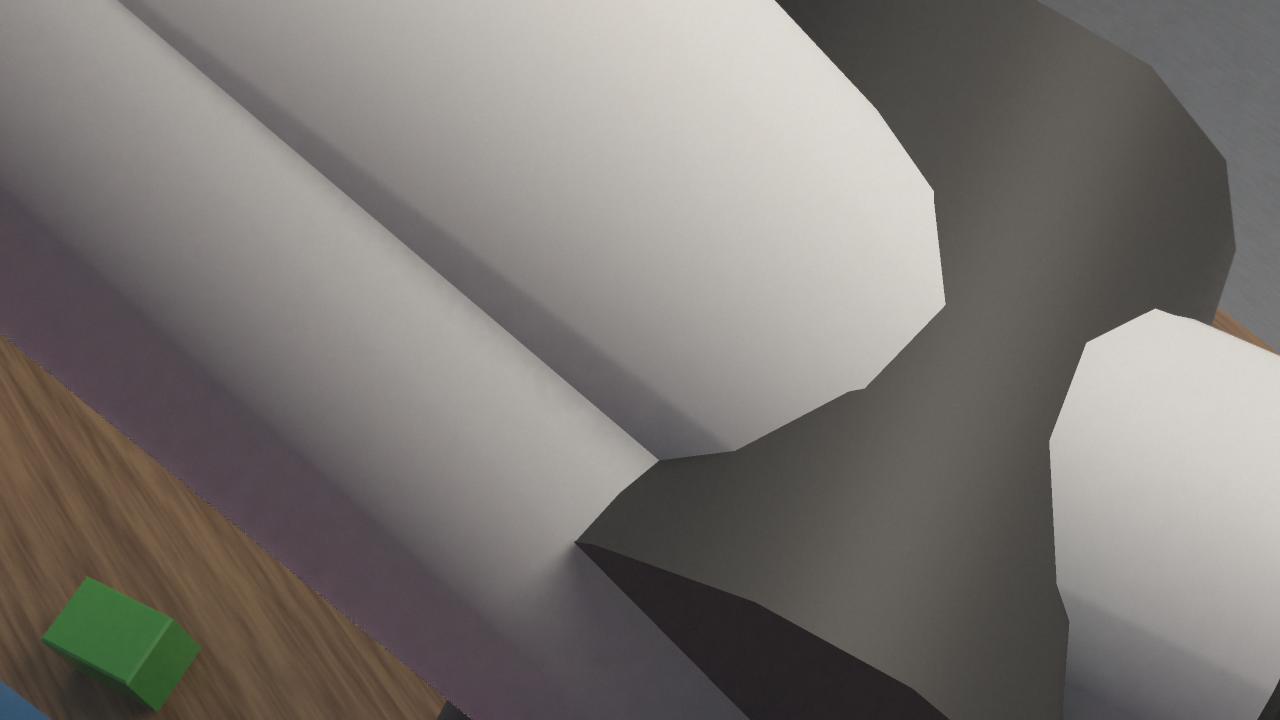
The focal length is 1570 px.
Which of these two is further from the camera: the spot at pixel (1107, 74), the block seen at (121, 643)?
The block seen at (121, 643)

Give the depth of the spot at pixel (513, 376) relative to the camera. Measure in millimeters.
Roughly 184 millimetres

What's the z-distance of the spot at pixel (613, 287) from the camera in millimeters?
Roughly 181 millimetres

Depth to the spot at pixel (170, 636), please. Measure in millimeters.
Roughly 481 millimetres

